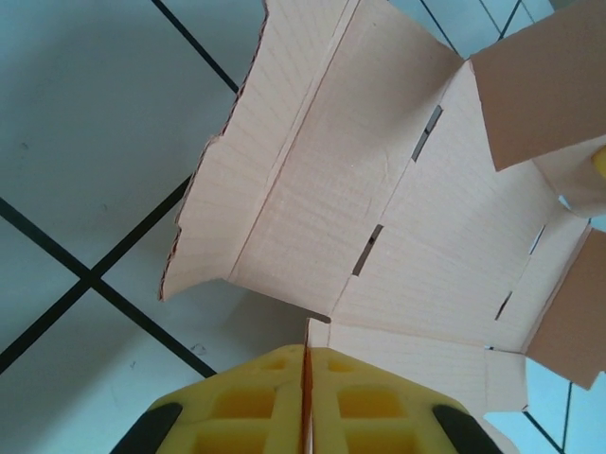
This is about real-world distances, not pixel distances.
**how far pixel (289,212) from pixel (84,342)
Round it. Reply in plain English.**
Approximately 0.08 metres.

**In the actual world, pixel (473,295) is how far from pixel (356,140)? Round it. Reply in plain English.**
Best guess: 0.12 metres.

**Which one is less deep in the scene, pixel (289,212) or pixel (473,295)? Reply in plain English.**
Should be pixel (289,212).

